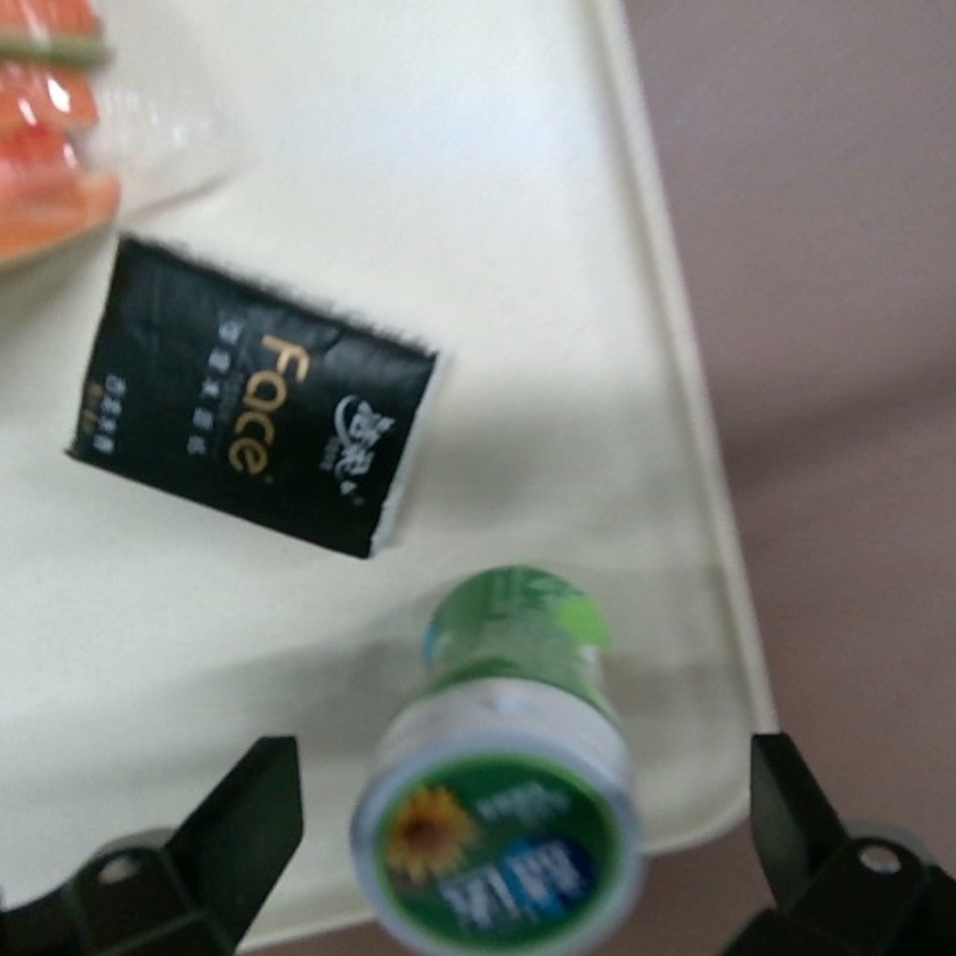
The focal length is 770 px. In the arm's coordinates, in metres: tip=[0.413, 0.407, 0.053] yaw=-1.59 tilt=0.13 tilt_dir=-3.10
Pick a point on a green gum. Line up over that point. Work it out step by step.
Green gum: at (502, 799)
Spot straight below the gripper: (532, 742)
Offset right in the image ≈ -0.004 m
Offset up in the image ≈ 0.001 m
Image right, in the arm's axes = (cos(yaw), sin(yaw)) = (cos(-1.59), sin(-1.59)) = (-0.019, -1.000)
Image up, in the arm's axes = (-sin(yaw), cos(yaw)) = (1.000, -0.019)
Move = offset right × image right + offset up × image up = -0.004 × (-0.019, -1.000) + 0.001 × (1.000, -0.019) = (0.001, 0.004) m
Goal = tip + move = (0.413, 0.407) + (0.001, 0.004) = (0.414, 0.411) m
Length of the move = √(0.001² + 0.004²) = 0.004 m
Lined up already (within 0.02 m)? 0.004 < 0.02, so yes
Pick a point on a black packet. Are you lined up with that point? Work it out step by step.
Black packet: at (255, 423)
Spot straight below the gripper: (532, 742)
Offset right in the image ≈ -0.061 m
Offset up in the image ≈ 0.061 m
Image right, in the arm's axes = (cos(yaw), sin(yaw)) = (cos(-1.59), sin(-1.59)) = (-0.019, -1.000)
Image up, in the arm's axes = (-sin(yaw), cos(yaw)) = (1.000, -0.019)
Move = offset right × image right + offset up × image up = -0.061 × (-0.019, -1.000) + 0.061 × (1.000, -0.019) = (0.062, 0.060) m
Goal = tip + move = (0.413, 0.407) + (0.062, 0.060) = (0.475, 0.467) m
Length of the move = √(0.062² + 0.060²) = 0.086 m
Lined up (within 0.02 m)? 0.086 ≥ 0.02, so no
